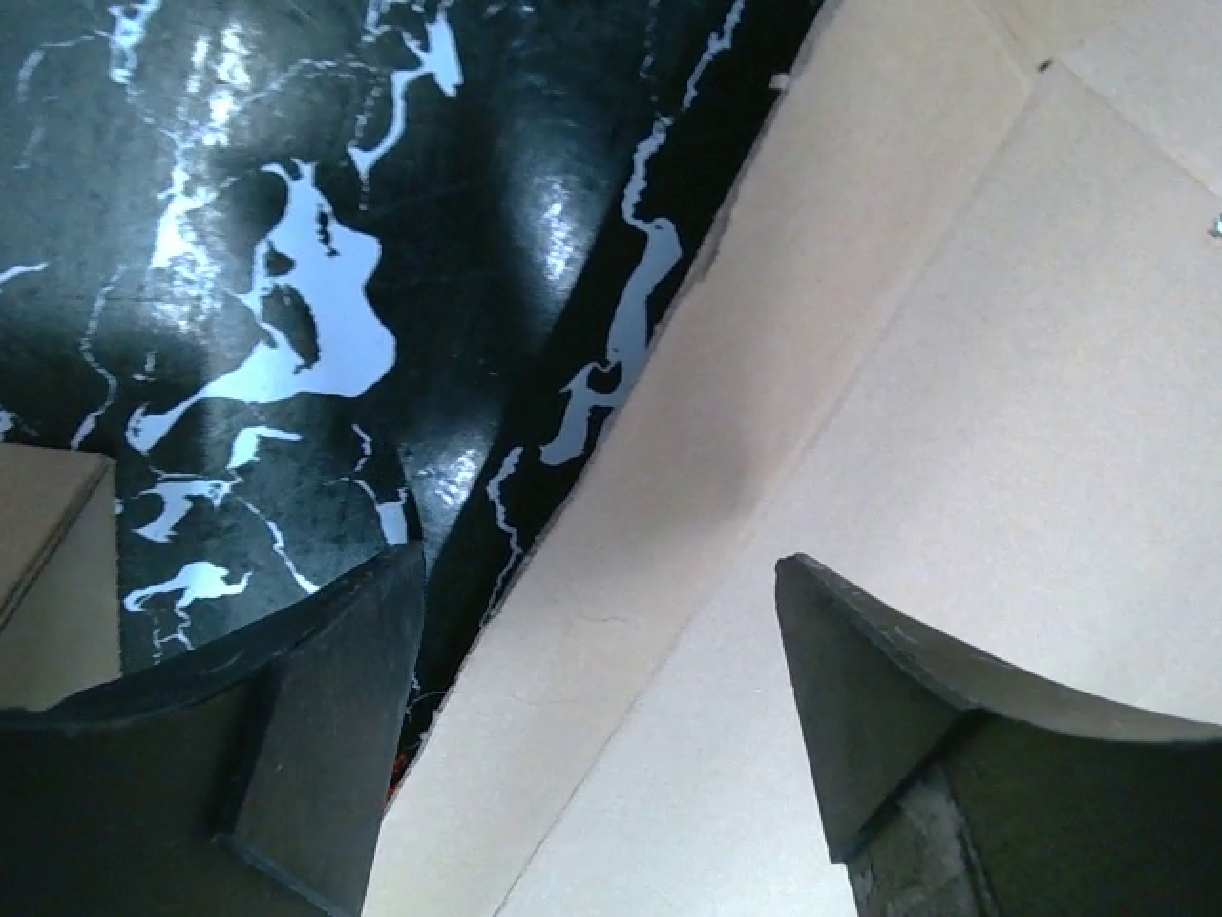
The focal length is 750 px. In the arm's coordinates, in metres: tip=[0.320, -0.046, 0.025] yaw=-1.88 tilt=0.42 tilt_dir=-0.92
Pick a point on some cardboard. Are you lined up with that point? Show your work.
Cardboard: at (58, 495)
Where the gripper would land: (588, 523)
Offset right in the picture ≈ -0.089 m
Offset up in the picture ≈ 0.027 m
Picture right, in the arm's axes = (cos(yaw), sin(yaw)) = (cos(-1.88), sin(-1.88)) = (-0.304, -0.953)
Picture up, in the arm's axes = (-sin(yaw), cos(yaw)) = (0.953, -0.304)
Move = offset right × picture right + offset up × picture up = -0.089 × (-0.304, -0.953) + 0.027 × (0.953, -0.304) = (0.053, 0.077) m
Goal = tip + move = (0.320, -0.046) + (0.053, 0.077) = (0.373, 0.031) m
Length of the move = √(0.053² + 0.077²) = 0.093 m
Lined up (within 0.02 m)? 0.093 ≥ 0.02, so no
